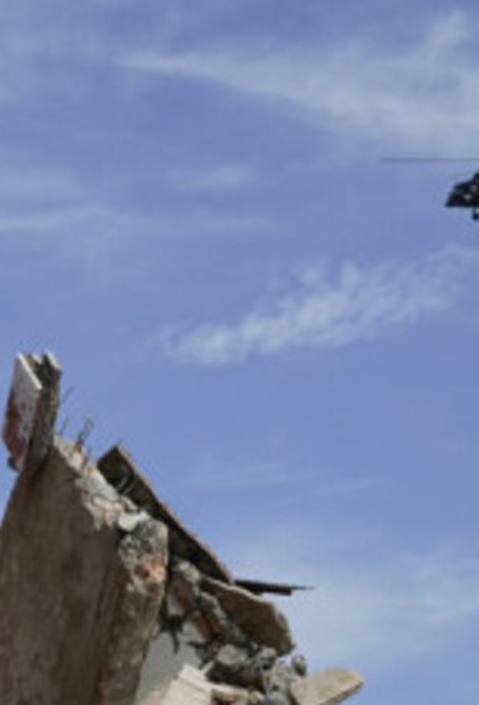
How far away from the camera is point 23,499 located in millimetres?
16120

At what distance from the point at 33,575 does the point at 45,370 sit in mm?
1389

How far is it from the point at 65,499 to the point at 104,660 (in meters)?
1.23

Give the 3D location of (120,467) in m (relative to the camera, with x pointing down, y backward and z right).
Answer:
(0.77, -15.94, -0.81)

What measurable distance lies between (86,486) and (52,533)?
0.48 metres

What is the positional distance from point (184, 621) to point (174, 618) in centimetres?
7

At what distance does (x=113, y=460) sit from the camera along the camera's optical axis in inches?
629

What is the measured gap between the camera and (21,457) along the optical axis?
1601 cm

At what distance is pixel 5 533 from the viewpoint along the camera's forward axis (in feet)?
53.4

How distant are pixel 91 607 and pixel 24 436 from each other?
1520mm

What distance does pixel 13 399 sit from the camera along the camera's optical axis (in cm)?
1637

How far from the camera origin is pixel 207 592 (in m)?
15.8

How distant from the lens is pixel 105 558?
48.5ft

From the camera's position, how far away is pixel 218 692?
50.3ft

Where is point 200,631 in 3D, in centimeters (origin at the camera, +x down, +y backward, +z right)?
(187, -1579, -26)

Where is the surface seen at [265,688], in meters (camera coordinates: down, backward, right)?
(2.22, -15.60, 0.17)

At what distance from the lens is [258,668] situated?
51.5 ft
